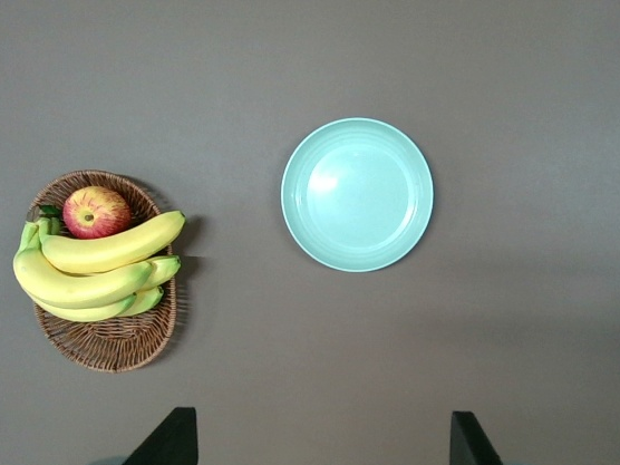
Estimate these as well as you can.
Should a claim that the red-yellow apple takes up less space than the plate at (356, 186) be corrected?

no

Is the right half of the image free of the red-yellow apple?

yes

Ignoring the half of the frame that the red-yellow apple is in, which half remains to look at, left or right?

right

If both were moved onto an empty tray, which would take up less of its surface, the plate at (356, 186) or the red-yellow apple?

the red-yellow apple

